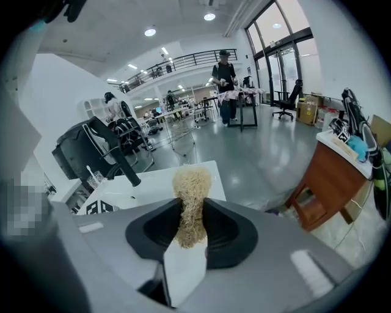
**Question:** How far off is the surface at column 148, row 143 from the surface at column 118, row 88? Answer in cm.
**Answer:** 733.7 centimetres or so.

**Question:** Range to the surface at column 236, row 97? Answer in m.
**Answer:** I'd say 1.258 metres.

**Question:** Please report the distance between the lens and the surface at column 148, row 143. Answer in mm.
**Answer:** Close to 1481 millimetres.

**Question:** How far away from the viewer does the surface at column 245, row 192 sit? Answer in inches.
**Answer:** Looks like 28.4 inches.

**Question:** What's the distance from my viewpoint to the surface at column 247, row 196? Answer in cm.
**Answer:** It's about 69.1 centimetres away.

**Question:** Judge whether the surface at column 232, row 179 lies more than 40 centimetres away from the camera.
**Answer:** Yes.

